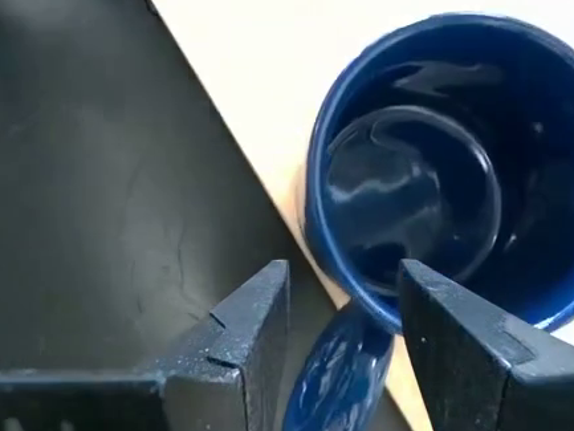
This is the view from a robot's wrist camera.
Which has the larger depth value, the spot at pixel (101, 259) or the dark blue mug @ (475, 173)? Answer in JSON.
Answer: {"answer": "spot at pixel (101, 259)"}
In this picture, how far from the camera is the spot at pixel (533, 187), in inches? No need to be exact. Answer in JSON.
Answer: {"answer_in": 7}
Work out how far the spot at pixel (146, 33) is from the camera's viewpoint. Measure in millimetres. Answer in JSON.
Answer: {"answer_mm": 259}
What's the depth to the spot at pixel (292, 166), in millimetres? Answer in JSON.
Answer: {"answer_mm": 213}
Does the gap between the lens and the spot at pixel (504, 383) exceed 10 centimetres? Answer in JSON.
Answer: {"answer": false}
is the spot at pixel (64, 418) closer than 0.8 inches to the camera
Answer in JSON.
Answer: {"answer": false}
